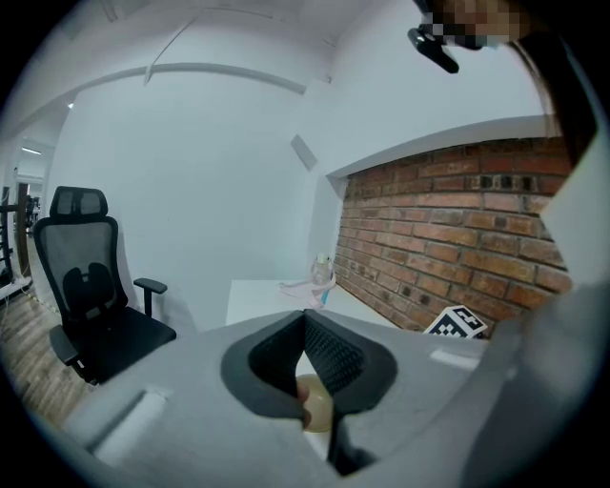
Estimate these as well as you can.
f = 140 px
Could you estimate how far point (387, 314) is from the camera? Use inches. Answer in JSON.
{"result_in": 20.7}

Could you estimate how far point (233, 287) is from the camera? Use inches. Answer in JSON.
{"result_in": 24.7}

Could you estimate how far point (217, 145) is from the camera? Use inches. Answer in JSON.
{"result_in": 27.4}

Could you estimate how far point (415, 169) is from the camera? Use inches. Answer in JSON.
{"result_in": 18.4}

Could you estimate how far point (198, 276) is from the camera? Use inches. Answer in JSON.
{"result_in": 30.1}

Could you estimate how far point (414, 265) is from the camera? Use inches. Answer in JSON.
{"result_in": 18.1}

